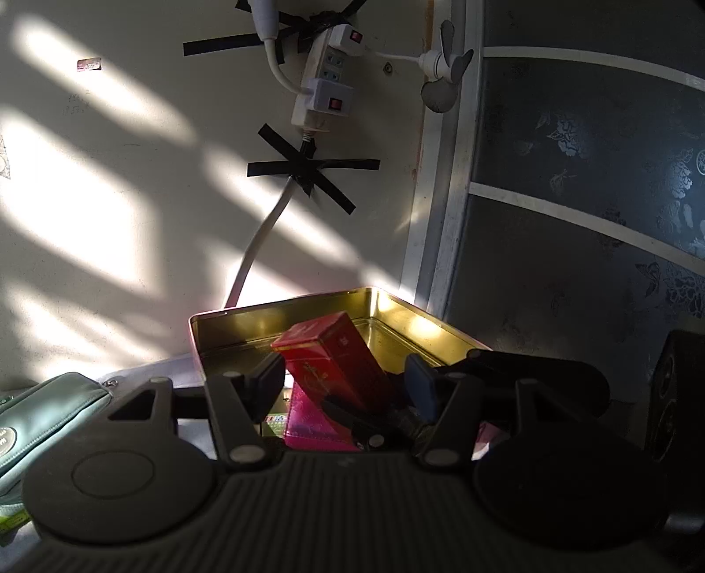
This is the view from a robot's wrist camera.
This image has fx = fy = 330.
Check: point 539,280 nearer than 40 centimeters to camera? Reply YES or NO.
NO
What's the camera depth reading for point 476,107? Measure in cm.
51.0
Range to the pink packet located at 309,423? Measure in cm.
24.2
